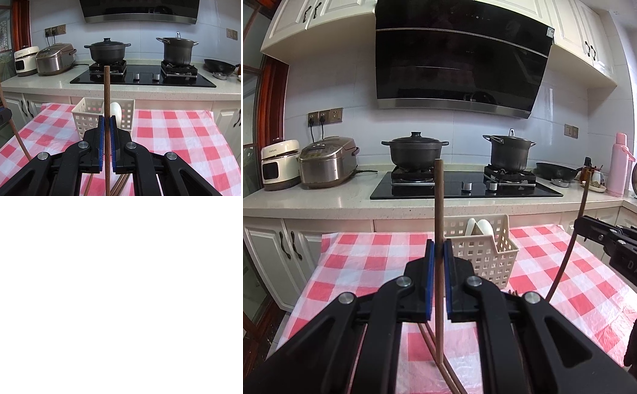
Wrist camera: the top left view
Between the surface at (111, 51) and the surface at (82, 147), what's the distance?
0.705m
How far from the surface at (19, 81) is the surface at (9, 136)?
1.073m
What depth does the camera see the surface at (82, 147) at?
0.074m
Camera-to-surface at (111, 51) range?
0.711m
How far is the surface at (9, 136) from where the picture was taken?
1.199m
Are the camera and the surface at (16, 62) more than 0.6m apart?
yes
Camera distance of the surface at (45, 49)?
0.773m
